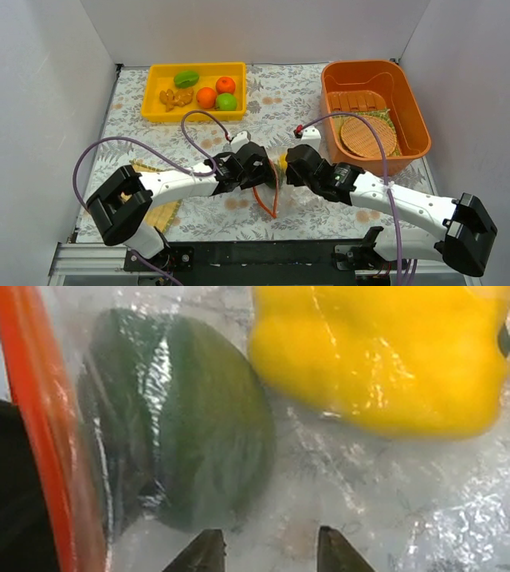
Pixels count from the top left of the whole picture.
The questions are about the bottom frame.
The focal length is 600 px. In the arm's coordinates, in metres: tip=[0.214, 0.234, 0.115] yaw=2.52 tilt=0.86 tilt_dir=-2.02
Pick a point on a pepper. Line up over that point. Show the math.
Pepper: pixel (389, 323)
Spot straight below the gripper: (321, 506)
Gap right in the image ≈ 0.028 m
Gap up in the image ≈ 0.063 m
Image right, in the arm's axes = (cos(yaw), sin(yaw)) = (cos(2.52), sin(2.52)) = (-0.813, 0.582)
Image up, in the arm's axes = (-sin(yaw), cos(yaw)) = (-0.582, -0.813)
Move = gap right × image right + gap up × image up = 0.028 × (-0.813, 0.582) + 0.063 × (-0.582, -0.813) = (-0.059, -0.035) m
Target = tip + move = (0.214, 0.234) + (-0.059, -0.035) = (0.155, 0.199) m
Distance to move = √((-0.059)² + (-0.035)²) = 0.069 m
Lined up before moving (within 0.02 m)? 0.069 ≥ 0.02, so no
